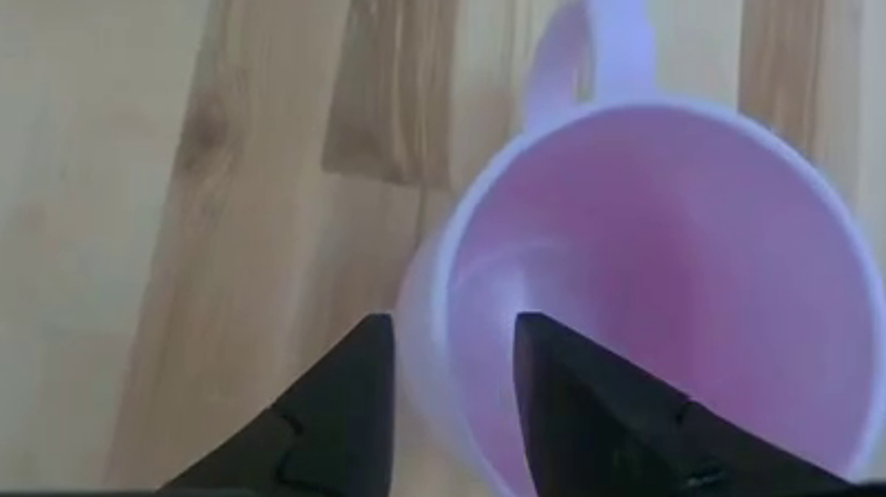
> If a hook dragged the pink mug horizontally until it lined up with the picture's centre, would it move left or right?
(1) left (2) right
(1) left
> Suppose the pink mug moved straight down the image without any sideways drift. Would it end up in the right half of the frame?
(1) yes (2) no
(1) yes
